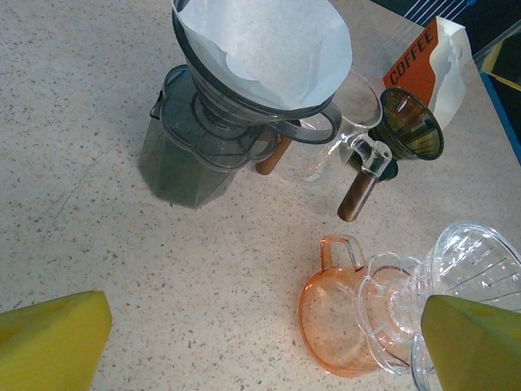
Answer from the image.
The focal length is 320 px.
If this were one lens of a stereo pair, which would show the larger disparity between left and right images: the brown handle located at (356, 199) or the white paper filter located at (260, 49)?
the white paper filter
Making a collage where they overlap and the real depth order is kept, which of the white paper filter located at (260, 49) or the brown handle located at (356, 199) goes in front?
the white paper filter
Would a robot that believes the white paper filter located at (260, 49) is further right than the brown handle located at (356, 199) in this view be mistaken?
yes
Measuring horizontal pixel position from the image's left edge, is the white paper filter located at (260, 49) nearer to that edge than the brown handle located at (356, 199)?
yes
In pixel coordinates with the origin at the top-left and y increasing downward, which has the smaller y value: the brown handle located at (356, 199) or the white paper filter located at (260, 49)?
the white paper filter
